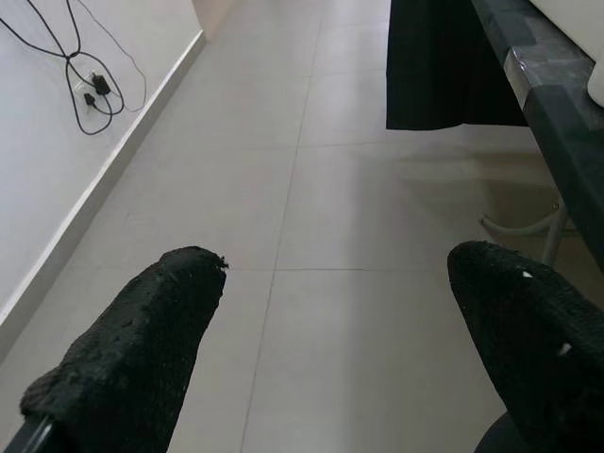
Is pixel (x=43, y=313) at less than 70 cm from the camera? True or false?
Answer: false
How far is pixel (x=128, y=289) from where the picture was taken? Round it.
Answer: 8 cm
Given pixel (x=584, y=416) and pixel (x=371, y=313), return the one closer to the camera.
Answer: pixel (x=584, y=416)
